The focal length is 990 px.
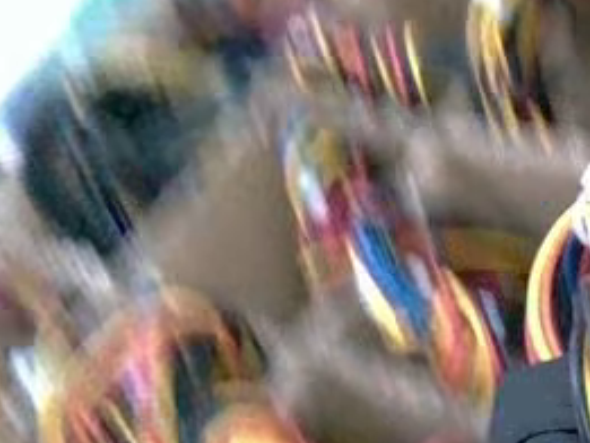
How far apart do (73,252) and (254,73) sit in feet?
0.319

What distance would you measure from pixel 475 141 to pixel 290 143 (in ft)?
0.283

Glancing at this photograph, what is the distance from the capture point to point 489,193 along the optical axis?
0.957 feet

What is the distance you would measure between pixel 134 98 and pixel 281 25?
0.067m

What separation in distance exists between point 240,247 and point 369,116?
7.4 cm

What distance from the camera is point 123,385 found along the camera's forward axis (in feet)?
1.065

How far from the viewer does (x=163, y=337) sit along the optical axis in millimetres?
331

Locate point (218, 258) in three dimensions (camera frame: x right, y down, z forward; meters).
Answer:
(-0.025, 0.014, 0.367)

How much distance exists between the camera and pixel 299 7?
16.75 inches

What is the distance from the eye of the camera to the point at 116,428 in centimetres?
32.0

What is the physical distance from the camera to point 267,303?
1.240 feet

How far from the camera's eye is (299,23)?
41.8 cm

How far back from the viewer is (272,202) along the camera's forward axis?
37.4 centimetres

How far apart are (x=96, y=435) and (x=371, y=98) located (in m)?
0.143

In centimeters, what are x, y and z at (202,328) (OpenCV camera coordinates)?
(-2.9, 3.6, 34.1)

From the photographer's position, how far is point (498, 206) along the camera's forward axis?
0.292 m

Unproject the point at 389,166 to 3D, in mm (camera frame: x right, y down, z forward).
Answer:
(30, -17, 315)
